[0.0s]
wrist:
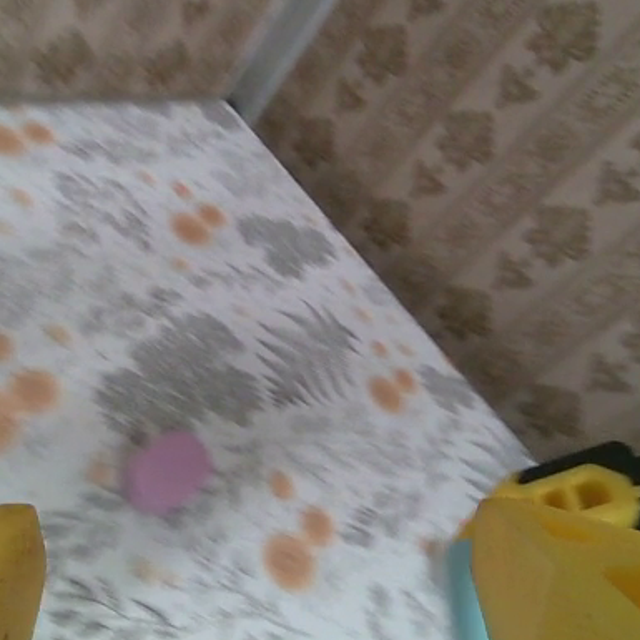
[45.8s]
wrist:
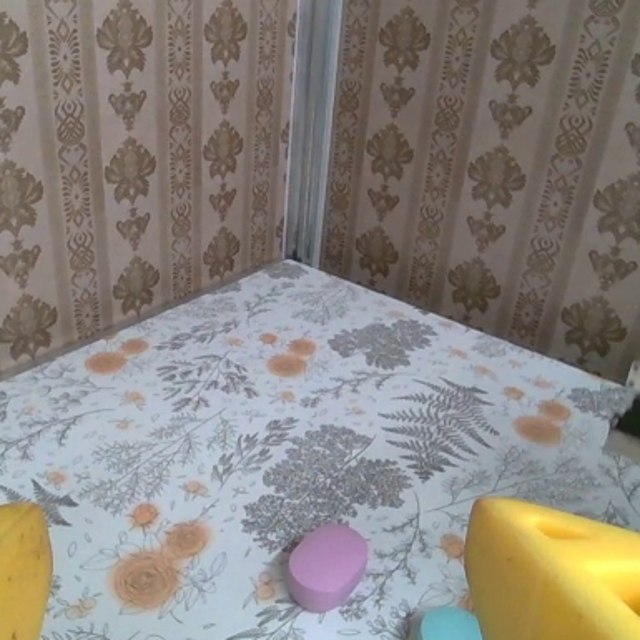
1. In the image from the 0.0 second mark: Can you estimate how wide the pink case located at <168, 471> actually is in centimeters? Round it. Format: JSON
{"estimate_cm": 4}
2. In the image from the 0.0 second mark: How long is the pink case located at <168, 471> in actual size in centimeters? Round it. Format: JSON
{"estimate_cm": 6}
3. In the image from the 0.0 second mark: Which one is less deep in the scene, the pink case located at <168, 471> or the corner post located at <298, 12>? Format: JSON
{"estimate": "pink case"}
